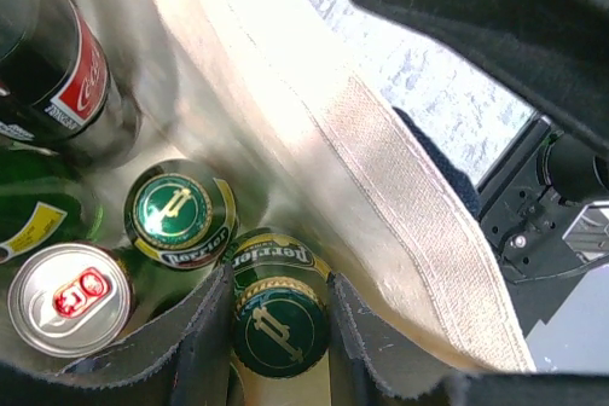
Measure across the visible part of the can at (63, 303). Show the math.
True size ~ 5.3 cm
Endpoints: (15, 328), (125, 272)
Size in pixels = sqrt((125 - 15)**2 + (328 - 272)**2) = 123 px
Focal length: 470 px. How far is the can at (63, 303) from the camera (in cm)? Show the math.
Distance = focal length * true size / size in pixels = 470 * 5.3 / 123 = 20.3 cm
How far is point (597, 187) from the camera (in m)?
0.36
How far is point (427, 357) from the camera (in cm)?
8.2
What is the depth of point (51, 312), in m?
0.21
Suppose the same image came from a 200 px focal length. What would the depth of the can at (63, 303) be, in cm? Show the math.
Distance = focal length * true size / size in pixels = 200 * 5.3 / 123 = 8.6 cm
